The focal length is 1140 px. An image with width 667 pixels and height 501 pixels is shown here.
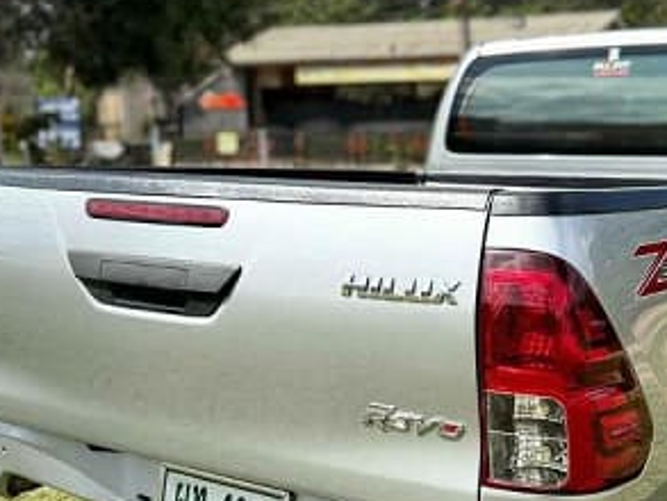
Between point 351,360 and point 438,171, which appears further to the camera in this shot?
point 438,171

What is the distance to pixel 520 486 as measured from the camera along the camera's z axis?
2.21 m

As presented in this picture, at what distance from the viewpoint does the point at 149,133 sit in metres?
48.7

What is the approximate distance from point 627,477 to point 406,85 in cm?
3426

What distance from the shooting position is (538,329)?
2144 millimetres

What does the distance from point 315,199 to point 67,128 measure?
1314 inches

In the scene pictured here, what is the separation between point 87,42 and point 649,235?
22.6m

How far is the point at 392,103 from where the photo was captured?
120 feet

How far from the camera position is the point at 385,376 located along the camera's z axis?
7.63 feet

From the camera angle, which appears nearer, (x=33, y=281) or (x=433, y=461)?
(x=433, y=461)

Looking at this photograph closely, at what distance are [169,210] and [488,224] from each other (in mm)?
830

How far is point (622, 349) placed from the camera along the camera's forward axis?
2.23m

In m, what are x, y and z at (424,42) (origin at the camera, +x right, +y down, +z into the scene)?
(2.84, -6.35, 35.83)

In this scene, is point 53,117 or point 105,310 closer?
point 105,310

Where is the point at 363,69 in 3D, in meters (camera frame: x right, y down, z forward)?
(0.96, -5.48, 35.85)

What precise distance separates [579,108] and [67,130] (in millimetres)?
31460

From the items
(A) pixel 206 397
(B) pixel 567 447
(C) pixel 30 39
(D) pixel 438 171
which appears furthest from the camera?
(C) pixel 30 39

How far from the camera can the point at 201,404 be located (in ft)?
8.80

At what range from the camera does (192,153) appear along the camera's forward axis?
116 feet

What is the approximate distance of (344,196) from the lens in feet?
7.91

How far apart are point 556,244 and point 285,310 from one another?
2.05 feet

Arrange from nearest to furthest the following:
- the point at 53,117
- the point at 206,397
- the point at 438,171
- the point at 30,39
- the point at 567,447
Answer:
the point at 567,447 < the point at 206,397 < the point at 438,171 < the point at 30,39 < the point at 53,117

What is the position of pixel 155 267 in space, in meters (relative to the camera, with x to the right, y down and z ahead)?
(-0.40, 0.04, 2.70)
